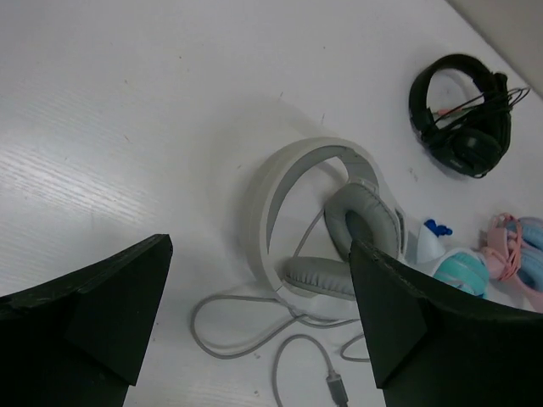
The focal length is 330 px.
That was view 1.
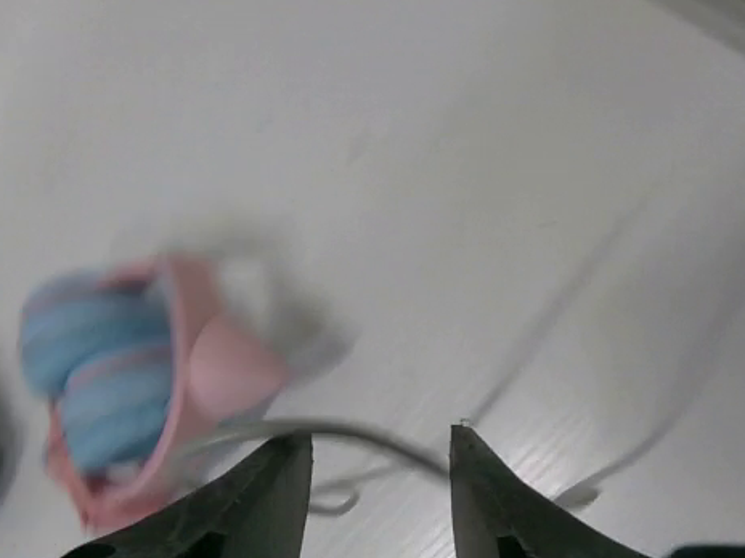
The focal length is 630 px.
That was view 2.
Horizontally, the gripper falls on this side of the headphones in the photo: right
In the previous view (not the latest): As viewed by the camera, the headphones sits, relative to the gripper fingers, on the right.
